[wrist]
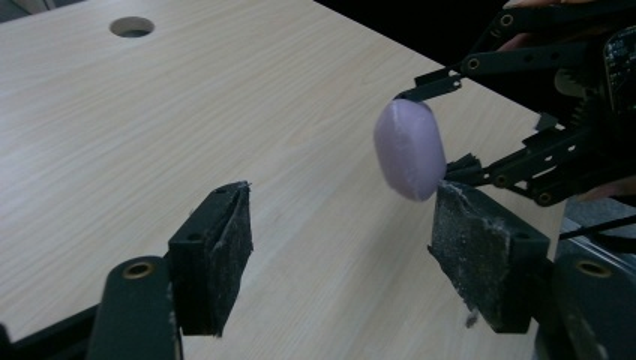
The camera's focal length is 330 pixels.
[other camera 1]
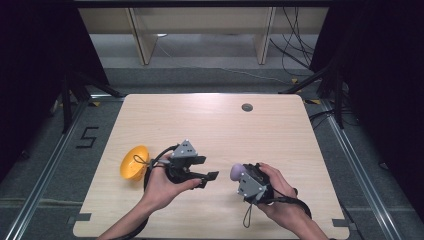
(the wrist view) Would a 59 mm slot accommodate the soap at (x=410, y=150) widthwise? yes
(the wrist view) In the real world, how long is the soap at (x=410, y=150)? 51 mm
